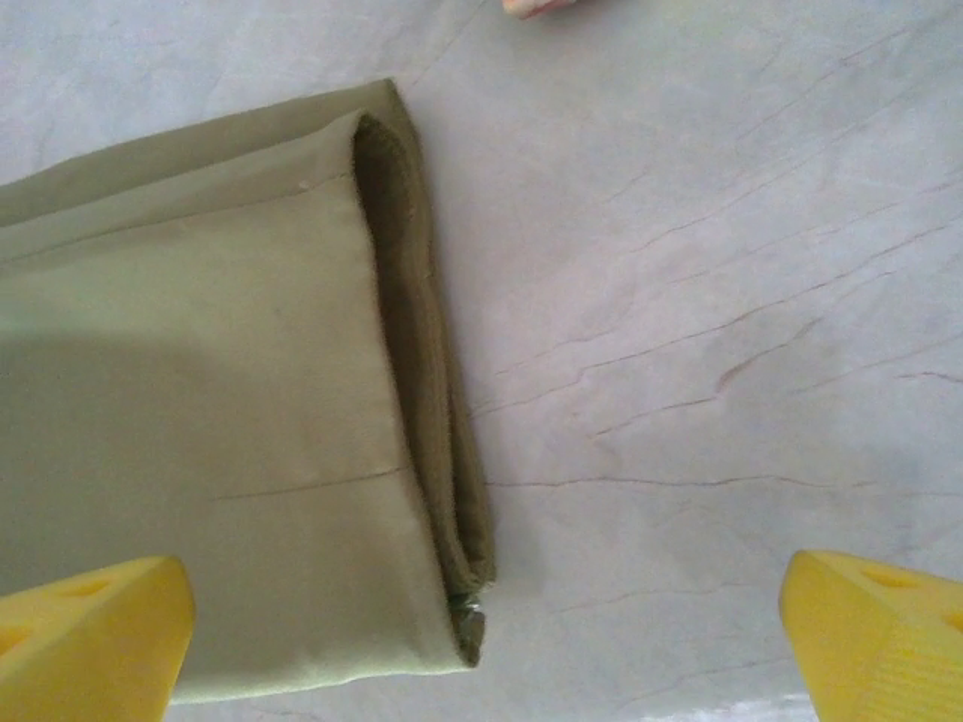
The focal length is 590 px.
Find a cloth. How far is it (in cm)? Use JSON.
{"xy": [232, 399], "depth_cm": 18.4}
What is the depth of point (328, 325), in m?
0.166
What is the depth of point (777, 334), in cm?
13.8
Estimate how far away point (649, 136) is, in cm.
15.1
